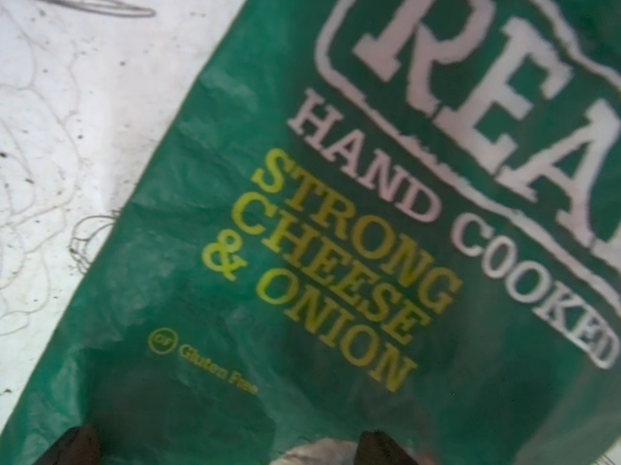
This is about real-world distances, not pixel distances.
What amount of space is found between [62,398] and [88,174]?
2.48 inches

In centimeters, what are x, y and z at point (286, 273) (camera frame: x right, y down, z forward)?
(-0.8, 1.1, 10.0)

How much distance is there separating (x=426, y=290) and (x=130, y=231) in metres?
0.087

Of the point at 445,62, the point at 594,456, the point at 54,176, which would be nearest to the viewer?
the point at 54,176

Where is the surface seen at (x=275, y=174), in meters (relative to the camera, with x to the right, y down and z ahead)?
(-0.011, -0.015, 0.098)

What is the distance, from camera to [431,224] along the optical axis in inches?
4.41

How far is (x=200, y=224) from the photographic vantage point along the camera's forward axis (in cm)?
9.4

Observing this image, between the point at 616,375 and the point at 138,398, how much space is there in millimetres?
153

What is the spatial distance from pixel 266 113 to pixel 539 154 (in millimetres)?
80

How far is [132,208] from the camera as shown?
0.092 meters

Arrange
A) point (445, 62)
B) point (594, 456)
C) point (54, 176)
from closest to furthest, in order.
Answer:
point (54, 176) → point (445, 62) → point (594, 456)

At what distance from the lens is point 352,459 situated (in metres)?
0.111

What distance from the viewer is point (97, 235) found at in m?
0.092

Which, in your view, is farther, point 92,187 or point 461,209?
point 461,209

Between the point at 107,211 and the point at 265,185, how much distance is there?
46 mm

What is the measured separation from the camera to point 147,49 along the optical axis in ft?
0.293

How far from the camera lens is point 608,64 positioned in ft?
0.399

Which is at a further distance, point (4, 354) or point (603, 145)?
point (603, 145)

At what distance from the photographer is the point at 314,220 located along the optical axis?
0.333 feet

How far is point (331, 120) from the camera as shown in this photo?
0.332 ft

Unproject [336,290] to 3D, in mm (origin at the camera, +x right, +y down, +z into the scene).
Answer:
(6, 16, 105)

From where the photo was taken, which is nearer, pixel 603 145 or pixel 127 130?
pixel 127 130

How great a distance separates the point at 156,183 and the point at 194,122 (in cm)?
1.9
